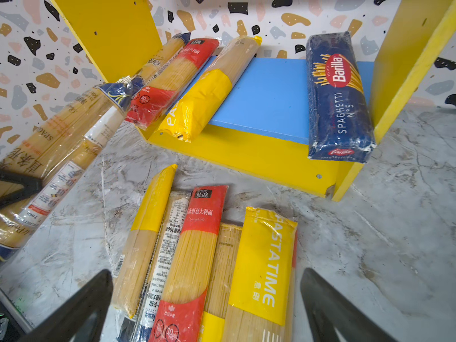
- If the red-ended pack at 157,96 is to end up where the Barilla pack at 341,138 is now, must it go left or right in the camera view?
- Right
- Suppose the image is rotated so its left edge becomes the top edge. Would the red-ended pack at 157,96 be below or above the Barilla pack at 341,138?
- Above
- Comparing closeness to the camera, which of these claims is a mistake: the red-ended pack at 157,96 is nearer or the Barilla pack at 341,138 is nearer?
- The red-ended pack is nearer
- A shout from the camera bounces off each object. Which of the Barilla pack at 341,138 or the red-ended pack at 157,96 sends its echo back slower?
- The red-ended pack
